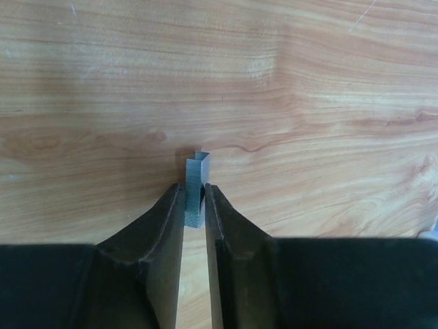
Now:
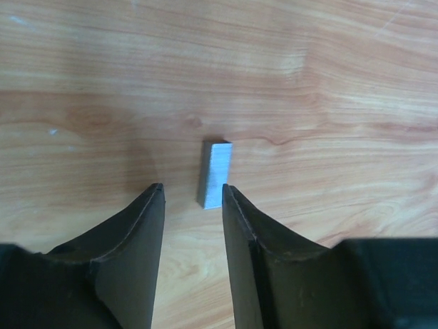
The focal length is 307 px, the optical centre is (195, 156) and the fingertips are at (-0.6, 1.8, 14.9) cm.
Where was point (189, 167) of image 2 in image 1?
[154, 184]
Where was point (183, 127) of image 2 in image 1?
[145, 142]
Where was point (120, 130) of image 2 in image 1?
[72, 152]
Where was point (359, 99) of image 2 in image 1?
[335, 97]
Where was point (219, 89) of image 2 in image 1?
[182, 98]
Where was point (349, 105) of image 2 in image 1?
[326, 104]
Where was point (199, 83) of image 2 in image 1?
[159, 94]
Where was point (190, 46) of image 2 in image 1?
[145, 53]
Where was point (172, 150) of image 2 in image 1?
[134, 169]
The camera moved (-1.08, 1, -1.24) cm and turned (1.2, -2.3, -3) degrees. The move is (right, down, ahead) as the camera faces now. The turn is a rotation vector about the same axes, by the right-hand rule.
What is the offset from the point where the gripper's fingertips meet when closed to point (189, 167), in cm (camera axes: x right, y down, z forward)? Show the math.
Same point in image 1: (154, 184)
Lens distortion: small
Without the rotation = (154, 184) rotated by (-1.2, 2.3, 3) degrees = (165, 188)
Parallax in x = 165 − 189 = -24 px
Pixels from centre = 165 − 195 = -30 px
Depth = (focal length × move right − pixels from centre × move ahead) / parallax = (307 × (-1.08) − (-30) × (-1.24)) / (-24) = (-331.56 − 37.2) / (-24) = -368.76 / (-24) = 15.4 cm
Right of the camera = (x − centre x) × depth / focal length = (189 − 195) × 15.4 / 307 = -0.3 cm
Down from the camera = (y − centre y) × depth / focal length = (167 − 156) × 15.4 / 307 = 0.6 cm
Offset = (right, down, depth) − fingertips = (-0.3, 0.6, 15.4) − (-0.6, 1.8, 14.9) = (0.3, -1.2, 0.5) cm
Is that point where the fingertips would close? maybe
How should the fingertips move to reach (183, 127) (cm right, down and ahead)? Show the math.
Same point in image 1: (145, 142)
Lens distortion: small
Without the rotation = (145, 142) rotated by (-1.2, 2.3, 3) degrees = (158, 146)
Parallax in x = 158 − 183 = -25 px
Pixels from centre = 158 − 195 = -37 px
Depth = (focal length × move right − pixels from centre × move ahead) / parallax = (307 × (-1.08) − (-37) × (-1.24)) / (-25) = (-331.56 − 45.88) / (-25) = -377.44 / (-25) = 15.1 cm
Right of the camera = (x − centre x) × depth / focal length = (183 − 195) × 15.1 / 307 = -0.6 cm
Down from the camera = (y − centre y) × depth / focal length = (127 − 156) × 15.1 / 307 = -1.4 cm
Offset = (right, down, depth) − fingertips = (-0.6, -1.4, 15.1) − (-0.6, 1.8, 14.9) = (0.0, -3.2, 0.2) cm
Is that point where the fingertips would close? no
